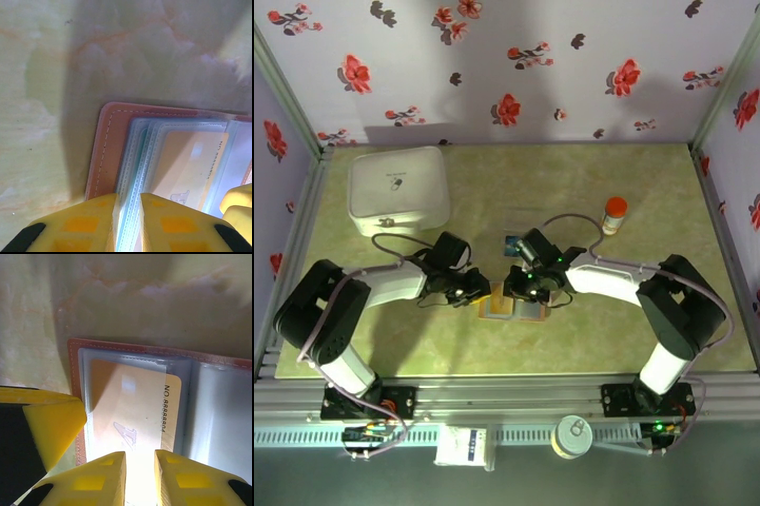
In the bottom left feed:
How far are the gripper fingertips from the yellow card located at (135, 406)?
roughly 2.6 centimeters
